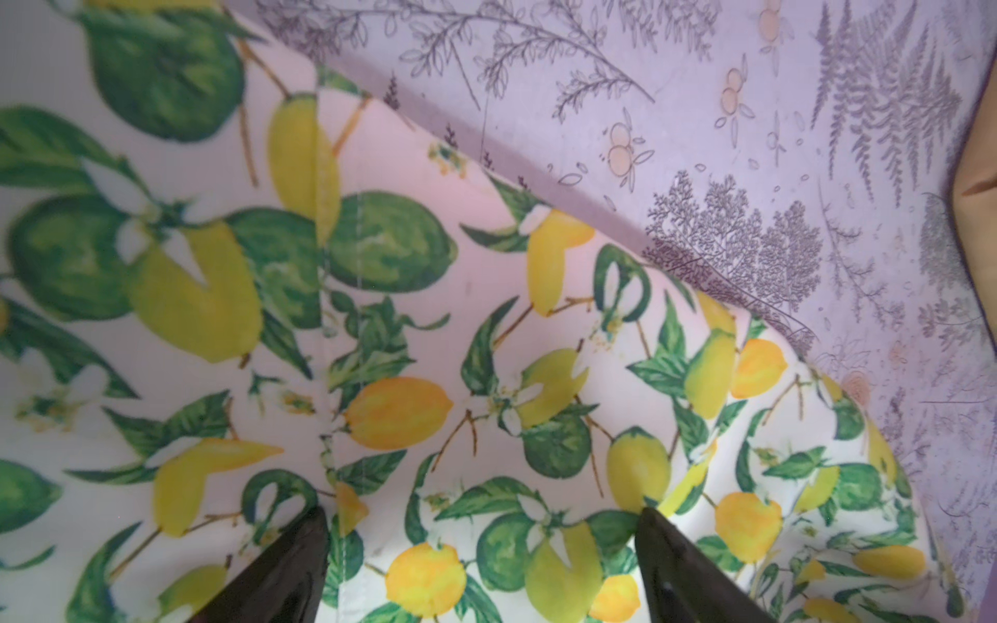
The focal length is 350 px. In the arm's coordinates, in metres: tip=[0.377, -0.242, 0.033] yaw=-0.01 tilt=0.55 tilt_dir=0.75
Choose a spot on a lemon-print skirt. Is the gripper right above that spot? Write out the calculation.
Lemon-print skirt: at (302, 316)
Going straight down, the gripper lands at: (478, 506)
Gap right in the picture ≈ -0.043 m
Gap up in the picture ≈ 0.053 m
Picture right, in the arm's axes = (cos(yaw), sin(yaw)) = (cos(-0.01), sin(-0.01)) = (1.000, -0.010)
Picture up, in the arm's axes = (-sin(yaw), cos(yaw)) = (0.010, 1.000)
Move = gap right * picture right + gap up * picture up = -0.043 * (1.000, -0.010) + 0.053 * (0.010, 1.000) = (-0.042, 0.053) m
Goal = tip + move = (0.377, -0.242) + (-0.042, 0.053) = (0.335, -0.189) m
Distance to move = sqrt((-0.042)^2 + 0.053^2) = 0.068 m
Lined up (within 0.02 m)? 0.068 >= 0.02, so no
